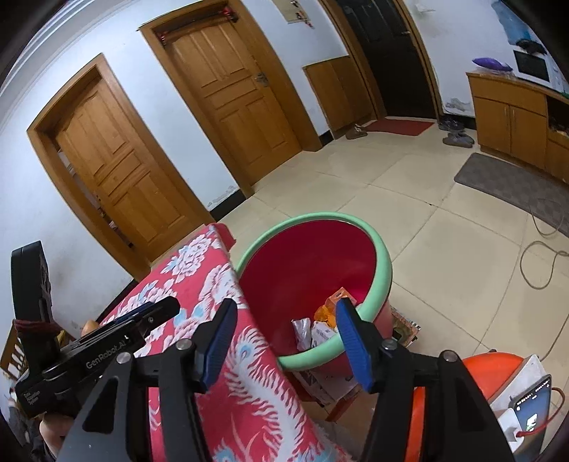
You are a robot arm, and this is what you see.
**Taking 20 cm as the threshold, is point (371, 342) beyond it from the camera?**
No.

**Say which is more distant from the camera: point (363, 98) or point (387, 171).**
Point (363, 98).

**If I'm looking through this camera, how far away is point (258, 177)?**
Roughly 216 cm.

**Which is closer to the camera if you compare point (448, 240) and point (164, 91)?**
Point (448, 240).

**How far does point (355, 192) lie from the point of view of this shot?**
Roughly 130 cm.

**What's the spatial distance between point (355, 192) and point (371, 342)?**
Roughly 134 cm.

